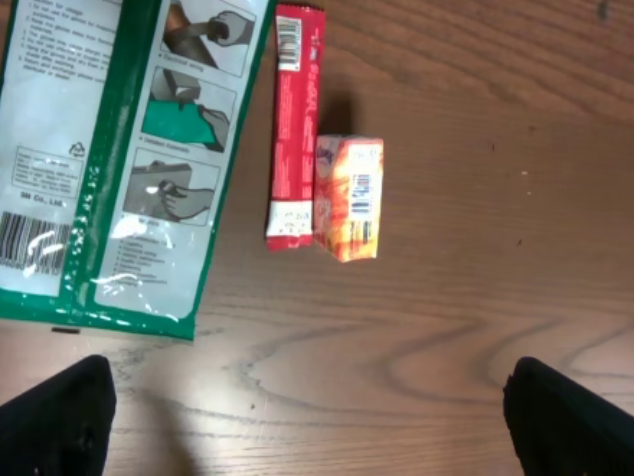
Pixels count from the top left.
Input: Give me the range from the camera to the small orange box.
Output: 0.273m
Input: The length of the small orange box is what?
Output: 0.075m
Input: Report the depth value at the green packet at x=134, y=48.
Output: 0.260m
